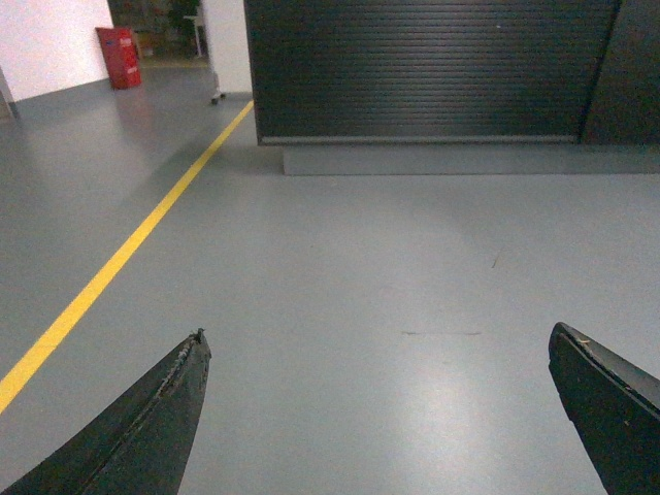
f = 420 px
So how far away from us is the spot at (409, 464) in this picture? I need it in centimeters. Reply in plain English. The distance from the camera to the spot at (409, 464) is 67.9 cm.
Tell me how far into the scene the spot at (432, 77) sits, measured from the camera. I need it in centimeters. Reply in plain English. Along the camera's viewing axis, the spot at (432, 77) is 153.0 cm out.
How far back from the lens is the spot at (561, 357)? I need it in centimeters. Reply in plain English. From where the picture was taken, the spot at (561, 357) is about 9.4 cm away.
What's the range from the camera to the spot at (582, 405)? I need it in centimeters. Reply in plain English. The z-distance from the camera to the spot at (582, 405) is 8.6 cm.
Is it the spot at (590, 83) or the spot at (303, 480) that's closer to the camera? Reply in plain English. In this photo, of the spot at (590, 83) and the spot at (303, 480), the one closer to the camera is the spot at (303, 480).
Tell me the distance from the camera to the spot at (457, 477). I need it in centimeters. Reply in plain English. Relative to the camera, the spot at (457, 477) sits at a depth of 66.0 cm.
